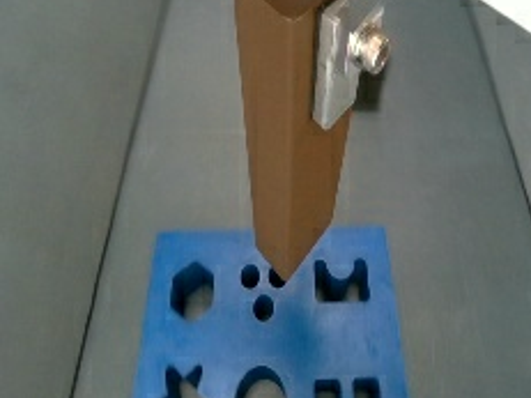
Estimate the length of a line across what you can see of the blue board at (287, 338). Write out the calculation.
Physical size ≈ 22.6 cm
Edge pixels: (143, 338), (398, 338)
Size in pixels = 398 - 143 = 255 px
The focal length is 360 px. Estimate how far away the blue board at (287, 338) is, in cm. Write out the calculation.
Distance = focal length · physical size / size in pixels = 360 · 22.6 / 255 = 31.9 cm
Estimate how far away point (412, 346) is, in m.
0.362
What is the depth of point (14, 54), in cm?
38.2
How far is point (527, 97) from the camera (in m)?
0.466
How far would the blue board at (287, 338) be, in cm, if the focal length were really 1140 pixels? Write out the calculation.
Distance = focal length · physical size / size in pixels = 1140 · 22.6 / 255 = 101.0 cm
